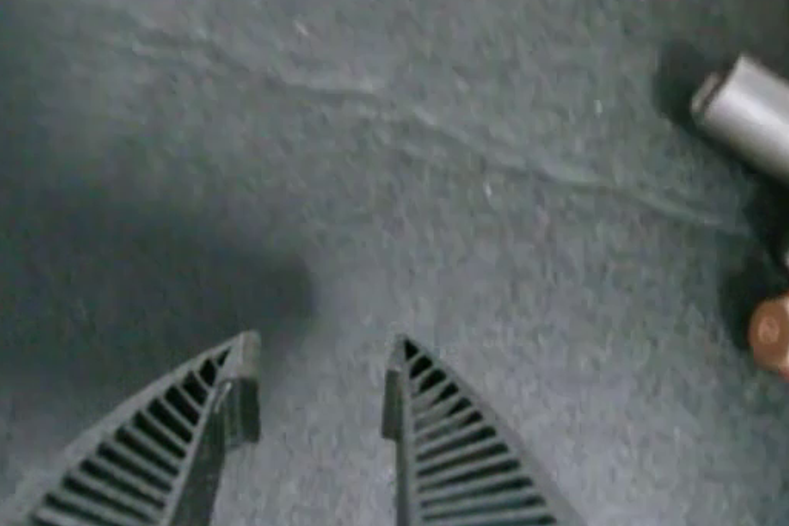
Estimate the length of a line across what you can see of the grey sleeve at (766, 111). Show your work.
Physical size ≈ 1.8 cm
Edge pixels: (740, 155), (786, 81)
Apparent size = √((786 - 740)² + (155 - 81)²) = 87 px
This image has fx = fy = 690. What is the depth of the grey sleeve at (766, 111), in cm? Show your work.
Depth = focal length × physical size / apparent size = 690 × 1.8 / 87 = 14.3 cm
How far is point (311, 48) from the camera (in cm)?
16.6
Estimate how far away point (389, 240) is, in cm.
15.7
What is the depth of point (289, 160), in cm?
16.0
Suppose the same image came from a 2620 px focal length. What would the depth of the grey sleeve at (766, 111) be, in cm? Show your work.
Depth = focal length × physical size / apparent size = 2620 × 1.8 / 87 = 54.2 cm
